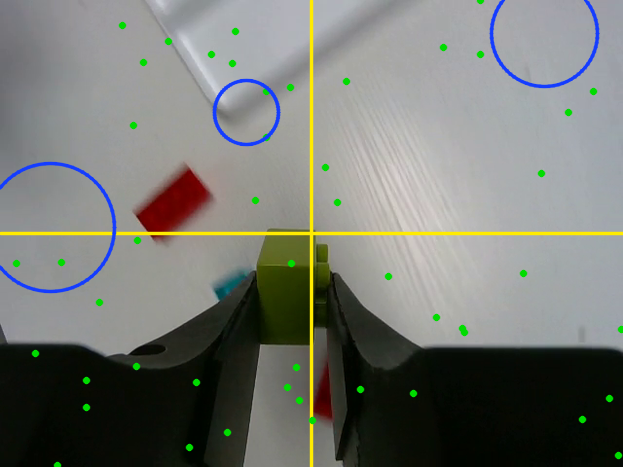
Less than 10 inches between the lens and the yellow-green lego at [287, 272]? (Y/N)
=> Y.
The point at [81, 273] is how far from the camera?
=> Around 14.1 inches.
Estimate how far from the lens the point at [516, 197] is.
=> Around 11.7 inches.
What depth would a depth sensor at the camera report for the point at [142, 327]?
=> Around 13.7 inches.
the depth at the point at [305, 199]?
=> Around 12.7 inches.
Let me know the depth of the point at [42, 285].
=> Around 14.4 inches.
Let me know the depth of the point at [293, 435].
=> Around 12.8 inches.
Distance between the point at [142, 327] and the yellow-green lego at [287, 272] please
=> Around 10.9 inches.
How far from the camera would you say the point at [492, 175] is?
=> Around 11.8 inches.
